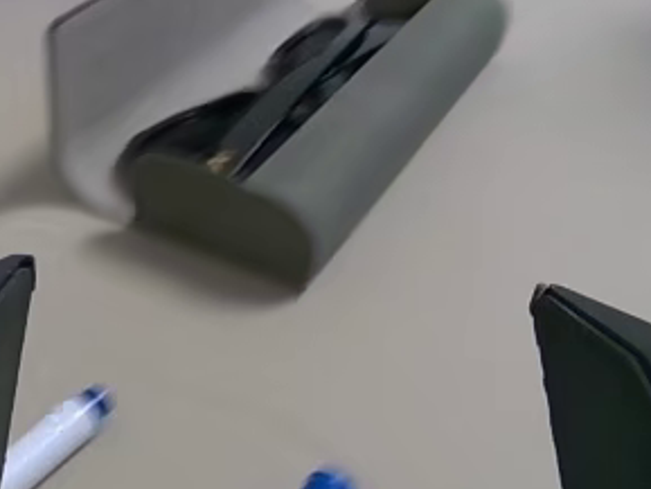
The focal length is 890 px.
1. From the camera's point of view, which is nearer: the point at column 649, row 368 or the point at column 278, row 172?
the point at column 649, row 368
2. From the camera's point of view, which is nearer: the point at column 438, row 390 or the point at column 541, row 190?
the point at column 438, row 390
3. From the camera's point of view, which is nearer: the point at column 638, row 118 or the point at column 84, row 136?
the point at column 84, row 136
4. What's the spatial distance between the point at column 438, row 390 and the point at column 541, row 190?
approx. 9.4 cm
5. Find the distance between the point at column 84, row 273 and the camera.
approx. 24.6 cm
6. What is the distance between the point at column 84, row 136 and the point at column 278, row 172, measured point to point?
approx. 6.7 cm
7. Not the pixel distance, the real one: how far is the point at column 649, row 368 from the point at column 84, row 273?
approx. 17.6 cm
